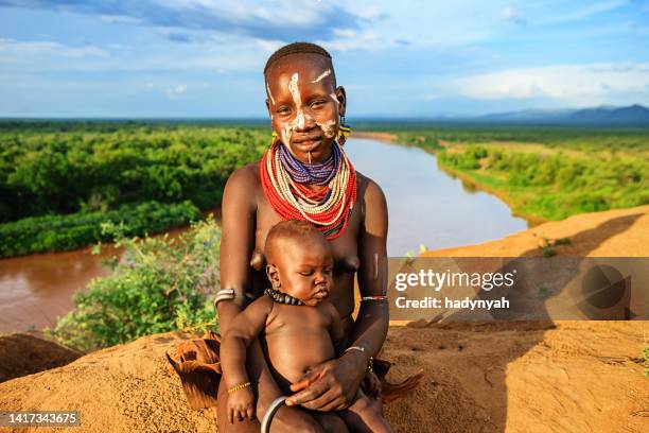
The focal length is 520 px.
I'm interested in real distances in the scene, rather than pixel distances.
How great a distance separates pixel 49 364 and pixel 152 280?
1709mm

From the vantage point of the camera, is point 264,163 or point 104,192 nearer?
point 264,163

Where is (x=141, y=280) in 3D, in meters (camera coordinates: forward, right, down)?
(6.70, -2.37, 0.83)

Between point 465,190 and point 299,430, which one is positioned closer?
point 299,430

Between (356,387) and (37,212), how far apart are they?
69.8ft

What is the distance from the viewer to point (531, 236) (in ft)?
35.5

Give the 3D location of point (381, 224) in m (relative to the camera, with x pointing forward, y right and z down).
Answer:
(2.86, 0.31, 0.04)

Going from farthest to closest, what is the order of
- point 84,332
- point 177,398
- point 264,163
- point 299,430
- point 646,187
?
point 646,187 → point 84,332 → point 177,398 → point 264,163 → point 299,430

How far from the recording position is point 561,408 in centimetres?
372

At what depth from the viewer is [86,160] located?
23203 millimetres

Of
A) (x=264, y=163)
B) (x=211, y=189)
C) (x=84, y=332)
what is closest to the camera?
(x=264, y=163)

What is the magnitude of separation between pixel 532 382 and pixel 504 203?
2192cm

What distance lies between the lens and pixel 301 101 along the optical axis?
8.25 ft

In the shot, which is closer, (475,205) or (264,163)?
(264,163)

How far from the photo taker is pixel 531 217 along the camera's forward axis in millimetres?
21109

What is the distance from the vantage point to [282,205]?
267 centimetres

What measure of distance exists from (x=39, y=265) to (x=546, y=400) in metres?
15.8

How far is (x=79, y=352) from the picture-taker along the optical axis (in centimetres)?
581

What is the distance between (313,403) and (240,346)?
401 millimetres

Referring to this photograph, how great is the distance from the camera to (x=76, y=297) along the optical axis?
7.04 metres

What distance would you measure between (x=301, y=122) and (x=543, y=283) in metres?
6.96

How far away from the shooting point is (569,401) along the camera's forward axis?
382 cm

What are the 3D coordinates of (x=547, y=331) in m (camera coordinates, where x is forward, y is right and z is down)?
(5.59, 2.42, 1.25)
